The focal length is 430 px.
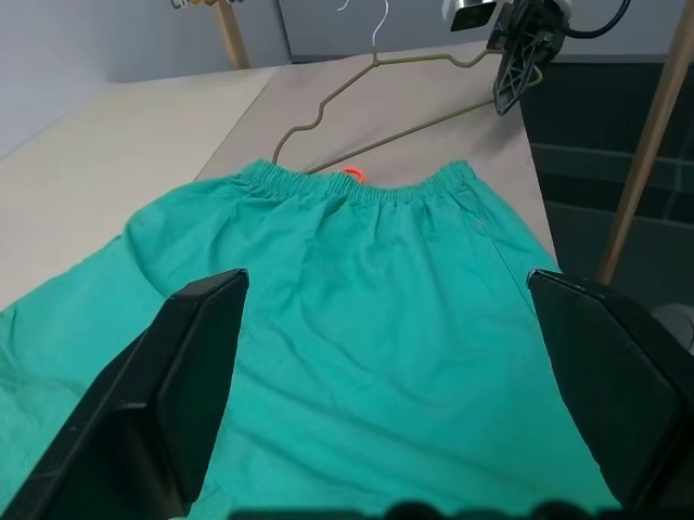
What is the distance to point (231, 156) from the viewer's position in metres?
0.533

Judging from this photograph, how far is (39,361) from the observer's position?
324mm

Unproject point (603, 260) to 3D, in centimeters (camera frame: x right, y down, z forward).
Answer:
(56.5, -0.2, 91.6)

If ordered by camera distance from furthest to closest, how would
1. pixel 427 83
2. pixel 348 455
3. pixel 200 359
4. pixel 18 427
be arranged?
pixel 427 83 → pixel 18 427 → pixel 348 455 → pixel 200 359

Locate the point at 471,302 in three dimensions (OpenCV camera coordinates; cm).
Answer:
(8.9, 2.9, 29.9)

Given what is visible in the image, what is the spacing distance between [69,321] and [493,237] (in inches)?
13.51

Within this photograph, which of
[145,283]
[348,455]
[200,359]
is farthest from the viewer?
[145,283]

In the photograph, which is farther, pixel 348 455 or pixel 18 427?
pixel 18 427

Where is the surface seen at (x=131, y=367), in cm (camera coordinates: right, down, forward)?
(-3.2, 1.6, 6.5)

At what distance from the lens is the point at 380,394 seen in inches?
10.24

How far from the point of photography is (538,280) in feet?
0.329

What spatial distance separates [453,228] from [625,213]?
0.679 metres

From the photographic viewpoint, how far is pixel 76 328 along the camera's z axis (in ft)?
1.099

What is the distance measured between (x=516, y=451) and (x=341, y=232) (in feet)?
0.707

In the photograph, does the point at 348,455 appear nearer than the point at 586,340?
No

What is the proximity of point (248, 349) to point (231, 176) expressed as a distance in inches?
8.64

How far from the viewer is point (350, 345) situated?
29.1cm

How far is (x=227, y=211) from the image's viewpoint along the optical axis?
40.4cm

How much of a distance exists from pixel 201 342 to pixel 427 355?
220 mm

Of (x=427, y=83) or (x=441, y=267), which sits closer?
(x=441, y=267)

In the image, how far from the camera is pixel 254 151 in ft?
1.753

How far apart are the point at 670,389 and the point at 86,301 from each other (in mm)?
389

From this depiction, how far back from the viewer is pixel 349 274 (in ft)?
1.106
